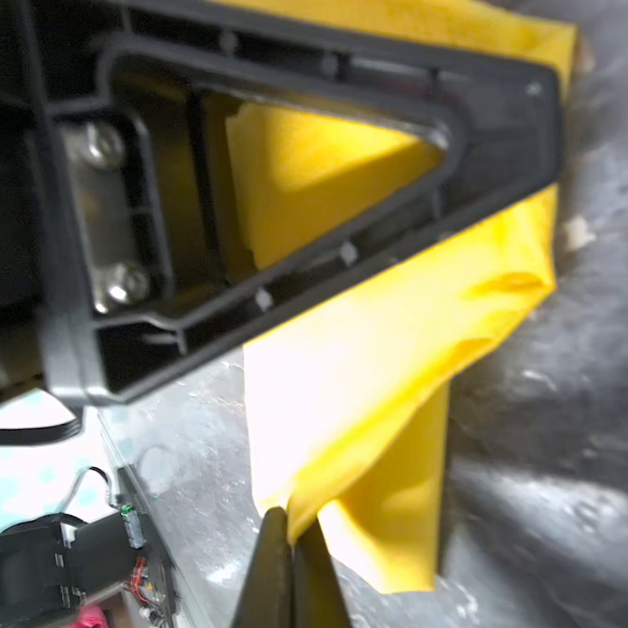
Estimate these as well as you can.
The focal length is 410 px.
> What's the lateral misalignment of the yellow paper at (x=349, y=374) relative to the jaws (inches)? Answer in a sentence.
Taken left-right from the claw, the yellow paper at (x=349, y=374) is located 0.6 inches to the right.
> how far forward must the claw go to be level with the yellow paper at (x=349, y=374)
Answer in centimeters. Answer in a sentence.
Counting only the direction the gripper points, the yellow paper at (x=349, y=374) is ahead of the jaw tips by 1.7 centimeters.
